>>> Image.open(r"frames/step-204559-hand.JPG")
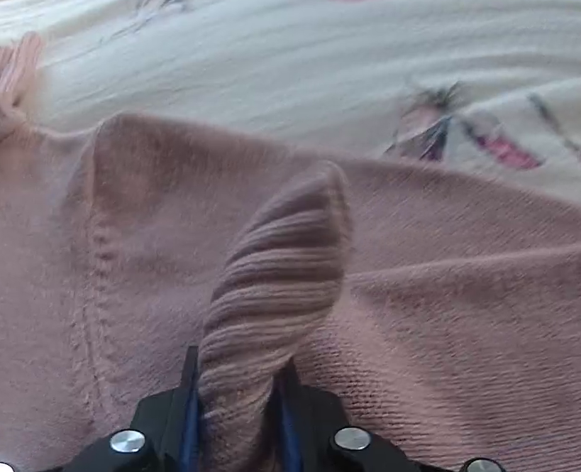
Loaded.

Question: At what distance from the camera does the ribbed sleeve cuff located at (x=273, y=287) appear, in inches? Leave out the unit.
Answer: 3.9

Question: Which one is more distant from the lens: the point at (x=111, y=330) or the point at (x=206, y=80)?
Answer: point at (x=206, y=80)

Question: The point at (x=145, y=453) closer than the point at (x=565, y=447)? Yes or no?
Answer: yes

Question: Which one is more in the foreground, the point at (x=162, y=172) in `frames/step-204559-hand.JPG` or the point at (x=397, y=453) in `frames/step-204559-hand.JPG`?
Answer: point at (x=397, y=453) in `frames/step-204559-hand.JPG`

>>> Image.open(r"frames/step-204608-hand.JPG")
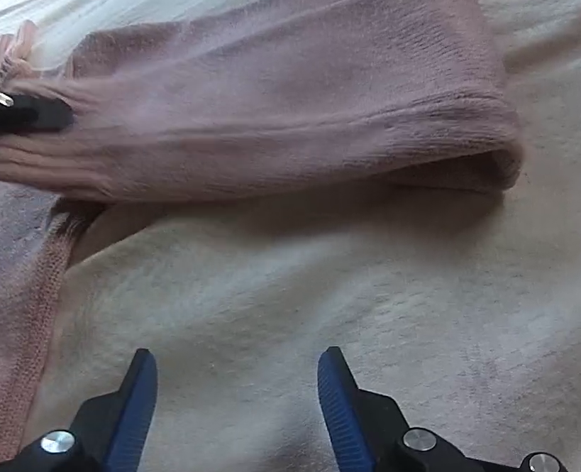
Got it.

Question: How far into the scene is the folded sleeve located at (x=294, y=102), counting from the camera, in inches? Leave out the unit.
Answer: 7.3

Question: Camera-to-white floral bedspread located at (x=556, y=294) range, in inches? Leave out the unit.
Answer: 5.0

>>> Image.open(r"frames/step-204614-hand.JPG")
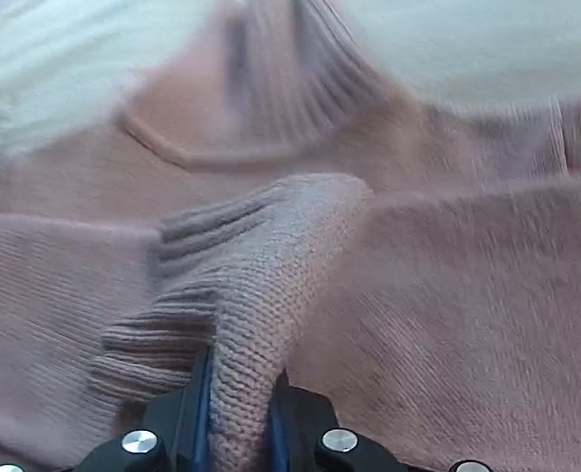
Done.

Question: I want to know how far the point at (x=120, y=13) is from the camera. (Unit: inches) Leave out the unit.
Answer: 13.7

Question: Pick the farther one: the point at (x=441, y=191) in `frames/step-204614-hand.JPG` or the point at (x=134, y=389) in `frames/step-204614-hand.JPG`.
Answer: point at (x=441, y=191) in `frames/step-204614-hand.JPG`

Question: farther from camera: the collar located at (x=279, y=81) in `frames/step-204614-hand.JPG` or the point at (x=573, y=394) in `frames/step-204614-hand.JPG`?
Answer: collar located at (x=279, y=81) in `frames/step-204614-hand.JPG`

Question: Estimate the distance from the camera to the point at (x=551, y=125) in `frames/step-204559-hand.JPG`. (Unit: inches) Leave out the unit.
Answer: 7.1

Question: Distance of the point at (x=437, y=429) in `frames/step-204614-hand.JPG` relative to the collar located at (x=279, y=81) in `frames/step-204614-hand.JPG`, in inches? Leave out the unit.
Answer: 7.7

